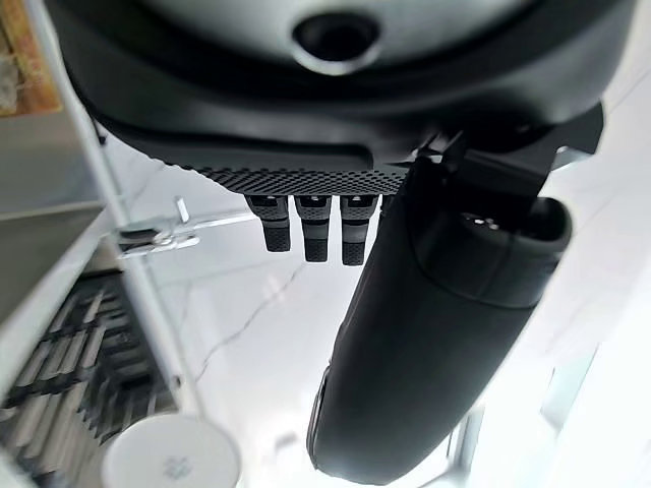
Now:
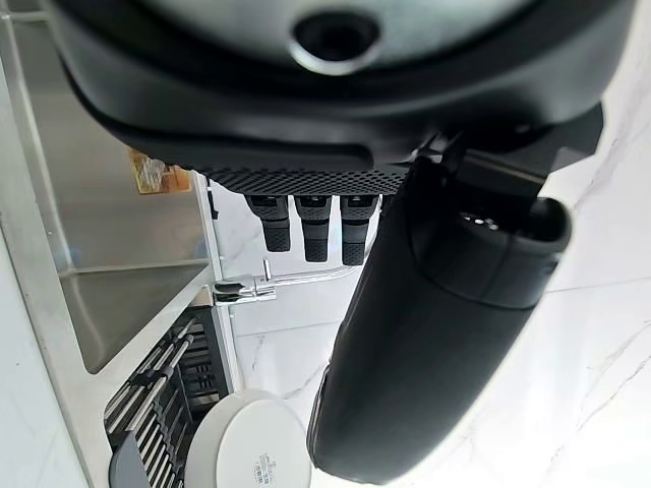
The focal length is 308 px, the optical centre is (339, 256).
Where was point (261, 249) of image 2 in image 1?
[172, 185]
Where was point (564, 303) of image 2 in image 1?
hidden
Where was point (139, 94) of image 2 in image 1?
on the gripper
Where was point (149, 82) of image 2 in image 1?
on the gripper
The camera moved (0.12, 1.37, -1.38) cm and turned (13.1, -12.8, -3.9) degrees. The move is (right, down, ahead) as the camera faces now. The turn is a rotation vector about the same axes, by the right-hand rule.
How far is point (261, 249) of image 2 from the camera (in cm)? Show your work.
Match in image 1: (172, 185)
Lens distortion: small
Corrected for the turn = (172, 185) rotated by (-13.1, 12.8, 3.9) degrees = (258, 252)
Parallax in x = 258 - 261 = -3 px, too small to triangulate
Depth by eye ~ 62.4 cm
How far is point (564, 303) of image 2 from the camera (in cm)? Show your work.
Match in image 1: hidden, so can't triangulate
Depth by eye ~ 72.0 cm
